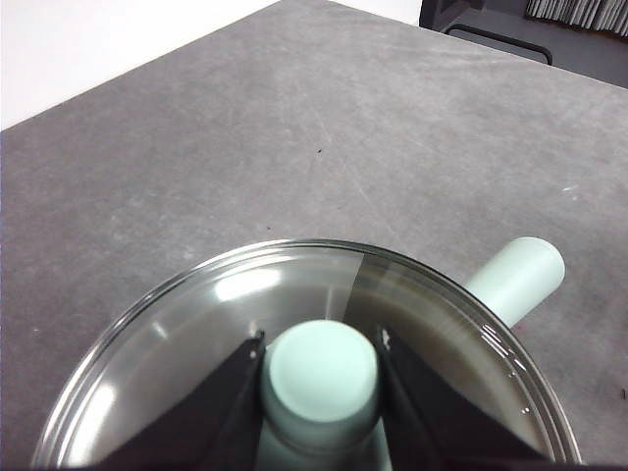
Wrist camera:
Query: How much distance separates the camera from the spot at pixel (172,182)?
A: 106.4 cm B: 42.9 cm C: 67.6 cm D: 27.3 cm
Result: B: 42.9 cm
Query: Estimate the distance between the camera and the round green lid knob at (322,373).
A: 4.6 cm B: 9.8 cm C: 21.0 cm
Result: B: 9.8 cm
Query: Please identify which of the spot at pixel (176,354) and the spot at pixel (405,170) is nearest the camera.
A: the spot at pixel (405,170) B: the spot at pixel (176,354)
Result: B: the spot at pixel (176,354)
